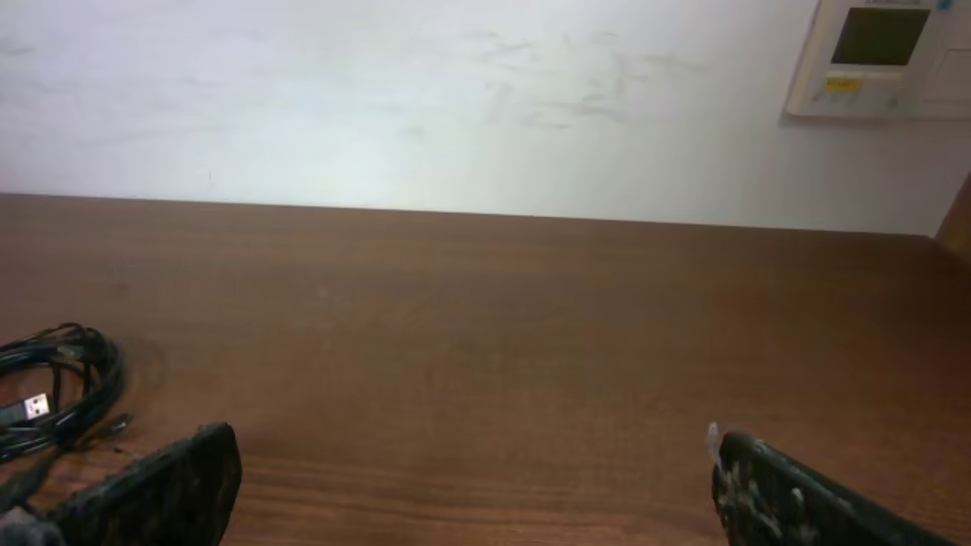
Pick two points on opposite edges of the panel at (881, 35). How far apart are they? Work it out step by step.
Actual size ≈ 8.0 cm
Edges: (840, 34), (919, 37)
Apparent size = √((919 - 840)² + (37 - 34)²) = 79 px
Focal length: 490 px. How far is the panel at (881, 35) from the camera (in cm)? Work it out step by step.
Depth = focal length × actual size / apparent size = 490 × 8.0 / 79 = 49.6 cm
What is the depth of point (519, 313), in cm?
43.8
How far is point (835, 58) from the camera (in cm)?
51.5
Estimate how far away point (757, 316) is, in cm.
44.8
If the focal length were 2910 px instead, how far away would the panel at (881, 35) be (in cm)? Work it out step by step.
Depth = focal length × actual size / apparent size = 2910 × 8.0 / 79 = 294.7 cm
